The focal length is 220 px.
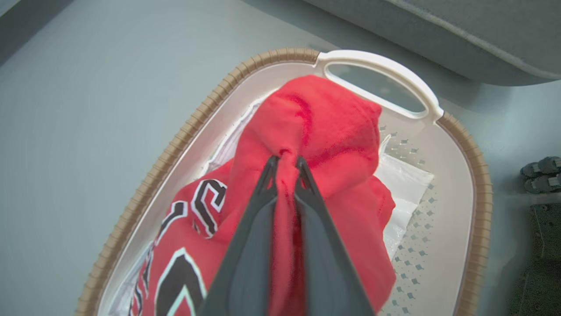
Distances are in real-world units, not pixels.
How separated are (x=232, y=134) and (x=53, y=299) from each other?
290mm

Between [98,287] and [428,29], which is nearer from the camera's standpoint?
[98,287]

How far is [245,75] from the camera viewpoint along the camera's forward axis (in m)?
0.177

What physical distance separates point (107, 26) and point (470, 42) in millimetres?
523

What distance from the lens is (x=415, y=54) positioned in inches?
12.11

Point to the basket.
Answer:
(197, 115)

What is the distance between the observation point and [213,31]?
1.183 ft

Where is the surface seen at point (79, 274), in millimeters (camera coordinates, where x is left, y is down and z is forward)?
(237, 146, 238)

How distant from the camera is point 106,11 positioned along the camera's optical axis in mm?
355

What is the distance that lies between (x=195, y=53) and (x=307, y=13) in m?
0.206

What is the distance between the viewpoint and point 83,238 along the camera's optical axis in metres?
0.250

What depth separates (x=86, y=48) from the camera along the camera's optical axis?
0.329 meters

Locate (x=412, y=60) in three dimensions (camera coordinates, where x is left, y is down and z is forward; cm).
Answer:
(-19.2, -13.2, 30.7)

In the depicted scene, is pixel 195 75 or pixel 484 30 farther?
pixel 195 75

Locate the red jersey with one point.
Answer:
(320, 114)

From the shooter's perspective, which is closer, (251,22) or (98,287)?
(98,287)

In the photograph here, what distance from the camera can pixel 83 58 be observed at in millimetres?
323

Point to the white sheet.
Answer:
(405, 184)

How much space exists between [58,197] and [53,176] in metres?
0.031

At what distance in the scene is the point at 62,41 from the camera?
1.080 feet
